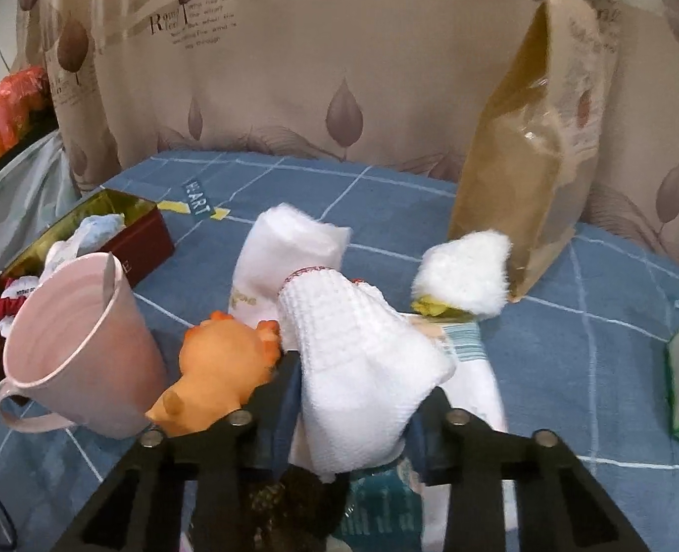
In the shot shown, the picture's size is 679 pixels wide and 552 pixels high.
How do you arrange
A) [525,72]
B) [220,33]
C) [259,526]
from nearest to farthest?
[259,526]
[525,72]
[220,33]

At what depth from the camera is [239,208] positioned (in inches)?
12.37

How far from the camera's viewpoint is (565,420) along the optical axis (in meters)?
0.13

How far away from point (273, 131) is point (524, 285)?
38.5cm

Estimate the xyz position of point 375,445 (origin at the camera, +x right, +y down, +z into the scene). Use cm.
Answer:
(1.1, 5.3, 8.4)

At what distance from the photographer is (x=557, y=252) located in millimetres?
225

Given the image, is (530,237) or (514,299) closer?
(530,237)

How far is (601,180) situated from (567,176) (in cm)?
20.1

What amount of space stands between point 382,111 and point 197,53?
317 mm

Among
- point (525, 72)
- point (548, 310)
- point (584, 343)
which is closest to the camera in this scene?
point (525, 72)

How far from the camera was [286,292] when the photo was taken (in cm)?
12.7

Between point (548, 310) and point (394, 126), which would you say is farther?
point (394, 126)

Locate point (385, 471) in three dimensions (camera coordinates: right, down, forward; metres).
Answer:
(0.017, 0.076, 0.100)

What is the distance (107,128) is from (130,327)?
0.74 meters

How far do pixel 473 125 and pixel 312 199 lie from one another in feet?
0.66

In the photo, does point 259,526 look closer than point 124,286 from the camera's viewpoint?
Yes

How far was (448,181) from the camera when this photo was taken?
0.34 metres

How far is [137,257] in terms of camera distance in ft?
0.76

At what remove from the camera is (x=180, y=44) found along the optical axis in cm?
34.3

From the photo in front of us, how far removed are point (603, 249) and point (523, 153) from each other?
0.20m

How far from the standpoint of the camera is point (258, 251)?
16.3 cm

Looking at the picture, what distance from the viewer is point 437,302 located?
16.5 centimetres

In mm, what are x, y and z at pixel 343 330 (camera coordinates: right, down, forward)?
(1, 19, 107)
